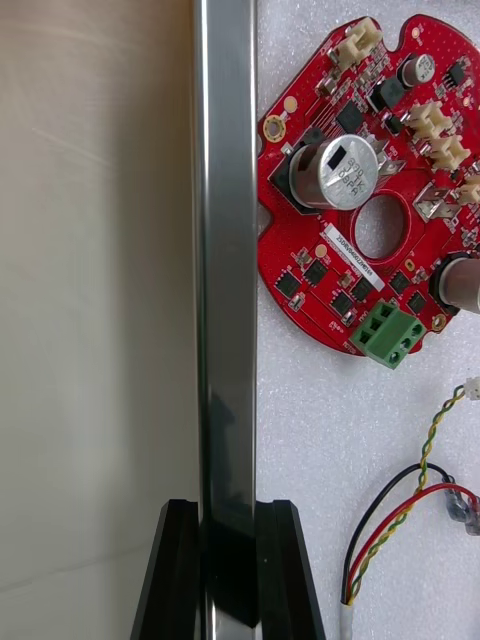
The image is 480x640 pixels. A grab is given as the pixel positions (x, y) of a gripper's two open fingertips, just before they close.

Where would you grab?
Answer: [[316, 107], [340, 242]]

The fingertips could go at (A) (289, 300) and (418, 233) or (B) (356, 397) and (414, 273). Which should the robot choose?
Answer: B

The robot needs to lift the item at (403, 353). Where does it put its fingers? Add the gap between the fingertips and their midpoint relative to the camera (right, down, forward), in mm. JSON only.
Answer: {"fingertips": [[339, 394], [423, 280]], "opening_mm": 58, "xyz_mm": [60, 7, 157]}

